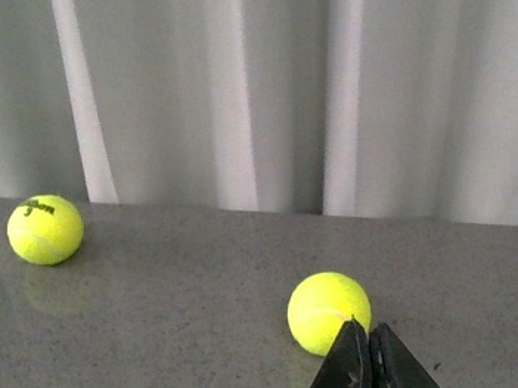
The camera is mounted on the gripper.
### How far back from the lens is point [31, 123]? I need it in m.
That's 0.718 meters.

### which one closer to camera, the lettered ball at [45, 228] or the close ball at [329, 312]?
That would be the close ball.

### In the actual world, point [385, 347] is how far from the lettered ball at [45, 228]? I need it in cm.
Estimated: 53.5 centimeters.

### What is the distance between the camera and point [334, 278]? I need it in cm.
It's roughly 47.0 centimeters from the lens.

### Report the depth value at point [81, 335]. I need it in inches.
Roughly 20.4 inches.

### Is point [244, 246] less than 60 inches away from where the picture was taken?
yes

